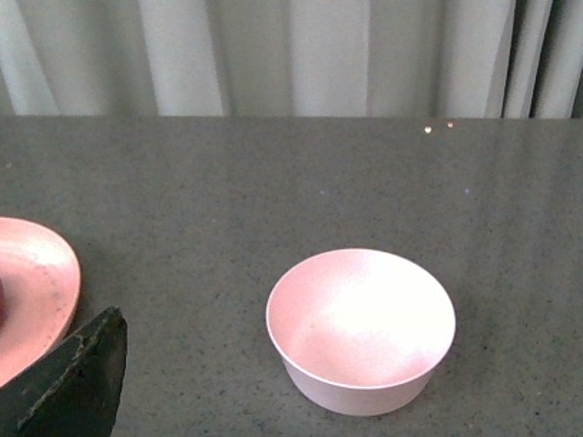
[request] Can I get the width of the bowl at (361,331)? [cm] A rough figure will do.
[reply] ~12 cm.
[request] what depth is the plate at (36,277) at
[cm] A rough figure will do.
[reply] ~47 cm.
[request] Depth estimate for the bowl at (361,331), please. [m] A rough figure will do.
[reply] ~0.43 m.
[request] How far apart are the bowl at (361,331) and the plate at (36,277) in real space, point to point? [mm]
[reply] ~269 mm.
